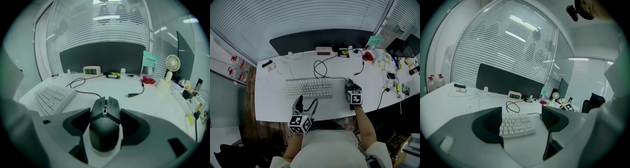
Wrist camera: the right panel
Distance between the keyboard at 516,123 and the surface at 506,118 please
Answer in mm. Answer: 58mm.
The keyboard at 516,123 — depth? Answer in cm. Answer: 21.4cm.
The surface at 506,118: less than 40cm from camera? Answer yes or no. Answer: Yes.
